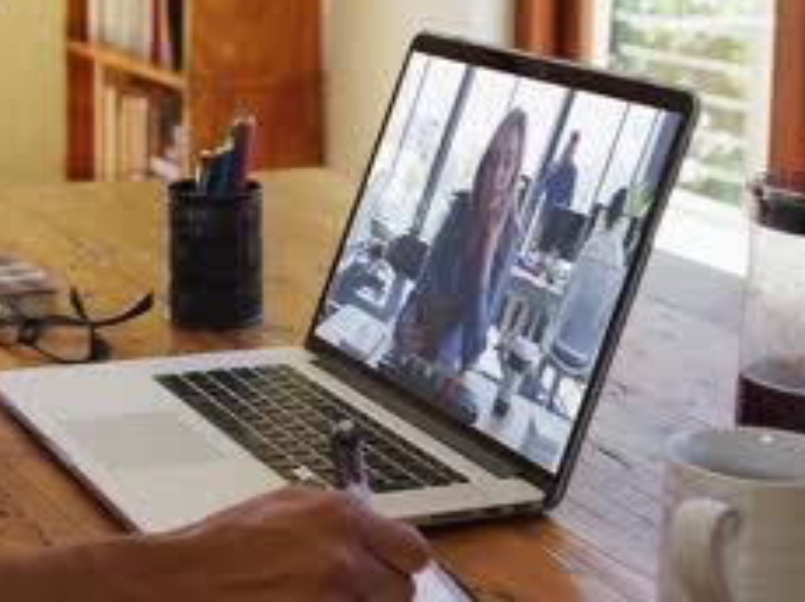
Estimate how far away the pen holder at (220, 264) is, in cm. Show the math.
Edges: (193, 180), (193, 329)
True size ≈ 12.7 cm
Size in pixels = 329 - 180 = 149 px
Focal length ≈ 1850 px
Depth = focal length * true size / size in pixels = 1850 * 12.7 / 149 = 157.7 cm
